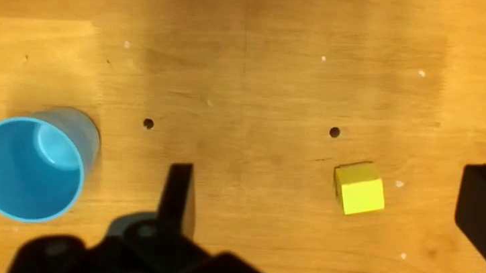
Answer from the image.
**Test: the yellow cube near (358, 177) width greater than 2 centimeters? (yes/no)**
yes

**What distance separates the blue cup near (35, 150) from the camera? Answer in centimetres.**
43.2 centimeters

